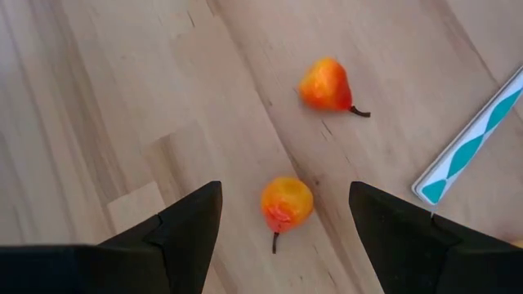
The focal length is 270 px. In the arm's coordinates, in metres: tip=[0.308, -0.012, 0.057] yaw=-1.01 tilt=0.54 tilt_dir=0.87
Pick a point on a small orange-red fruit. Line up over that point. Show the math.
Small orange-red fruit: at (285, 203)
Going straight down, the gripper lands at: (295, 194)
Offset right in the image ~ -0.005 m
Offset up in the image ~ -0.005 m
Image right, in the arm's axes = (cos(yaw), sin(yaw)) = (cos(-1.01), sin(-1.01)) = (0.532, -0.847)
Image up, in the arm's axes = (-sin(yaw), cos(yaw)) = (0.847, 0.532)
Move = offset right * image right + offset up * image up = -0.005 * (0.532, -0.847) + (-0.005) * (0.847, 0.532) = (-0.007, 0.002) m
Goal = tip + move = (0.308, -0.012) + (-0.007, 0.002) = (0.301, -0.010) m
Length of the move = sqrt((-0.007)**2 + 0.002**2) = 0.007 m
Lined up before the move (within 0.02 m)? 0.007 < 0.02, so yes
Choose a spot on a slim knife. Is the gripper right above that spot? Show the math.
Slim knife: at (472, 140)
Going straight down, the gripper lands at: (295, 194)
Offset right in the image ~ 0.103 m
Offset up in the image ~ 0.031 m
Image right, in the arm's axes = (cos(yaw), sin(yaw)) = (cos(-1.01), sin(-1.01)) = (0.532, -0.847)
Image up, in the arm's axes = (-sin(yaw), cos(yaw)) = (0.847, 0.532)
Move = offset right * image right + offset up * image up = 0.103 * (0.532, -0.847) + 0.031 * (0.847, 0.532) = (0.081, -0.071) m
Goal = tip + move = (0.308, -0.012) + (0.081, -0.071) = (0.389, -0.083) m
Length of the move = sqrt(0.081**2 + (-0.071)**2) = 0.108 m
Lined up (within 0.02 m)? 0.108 >= 0.02, so no
